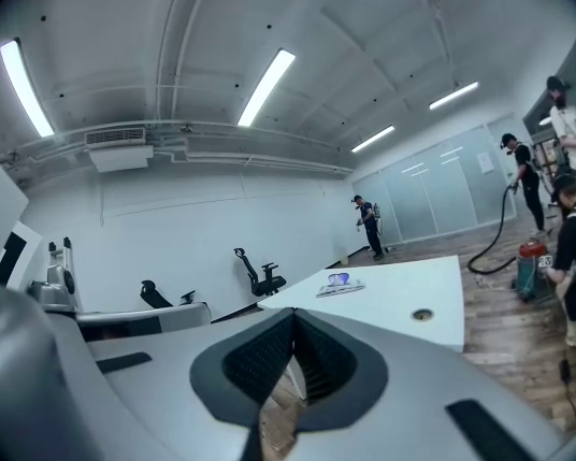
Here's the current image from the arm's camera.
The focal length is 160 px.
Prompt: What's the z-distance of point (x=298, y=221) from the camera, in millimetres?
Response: Approximately 3801 mm.

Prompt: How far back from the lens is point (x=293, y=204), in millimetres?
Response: Approximately 3861 mm.

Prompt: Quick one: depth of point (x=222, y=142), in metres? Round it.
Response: Approximately 2.95 m.

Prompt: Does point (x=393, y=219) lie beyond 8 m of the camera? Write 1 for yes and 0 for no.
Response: 0

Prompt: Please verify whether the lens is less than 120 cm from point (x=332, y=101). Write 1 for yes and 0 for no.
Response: 0

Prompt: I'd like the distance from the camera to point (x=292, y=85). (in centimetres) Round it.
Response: Approximately 245 cm.

